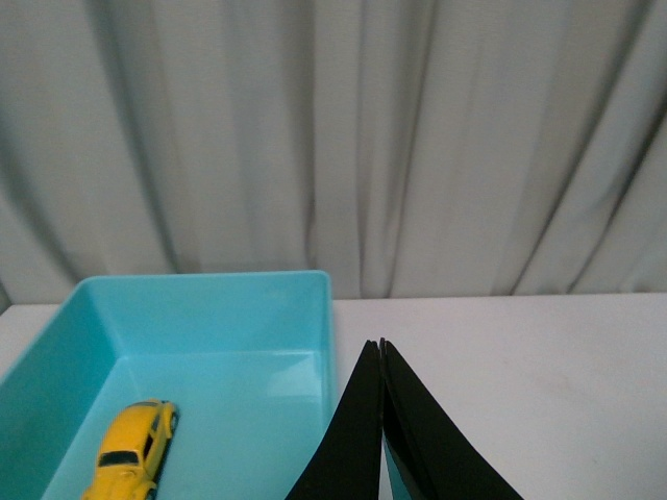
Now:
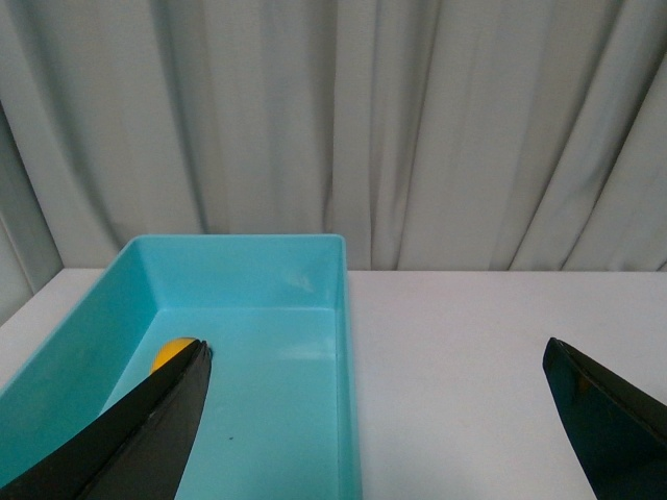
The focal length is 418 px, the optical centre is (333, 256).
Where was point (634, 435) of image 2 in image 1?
on the gripper
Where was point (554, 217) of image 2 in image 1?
[565, 237]
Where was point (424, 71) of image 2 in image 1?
[418, 77]
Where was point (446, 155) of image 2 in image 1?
[444, 174]
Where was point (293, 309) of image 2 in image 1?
[273, 352]
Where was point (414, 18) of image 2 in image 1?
[405, 16]
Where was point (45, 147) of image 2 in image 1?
out of view
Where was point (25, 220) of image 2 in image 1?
out of view
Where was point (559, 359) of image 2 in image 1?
on the gripper
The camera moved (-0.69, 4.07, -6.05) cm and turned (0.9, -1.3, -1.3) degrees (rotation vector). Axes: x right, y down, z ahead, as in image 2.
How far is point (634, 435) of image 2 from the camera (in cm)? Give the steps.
Match in image 1: it moves with the camera, so can't triangulate
Depth by eye ≈ 7.4 cm
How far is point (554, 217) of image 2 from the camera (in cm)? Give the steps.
Match in image 1: (565, 237)
Lens distortion: small
Without the rotation = (565, 237) rotated by (-0.9, 1.3, 1.3) degrees = (578, 249)
Parallax in y = 249 − 217 = 32 px
Pixels from centre = 249 − 256 = -7 px
Depth = (focal length × move down − pixels from centre × move ahead) / parallax = (418 × 4.07 − (-7) × (-6.05)) / 32 = (1701.26 − 42.35) / 32 = 1658.91 / 32 = 51.8 cm
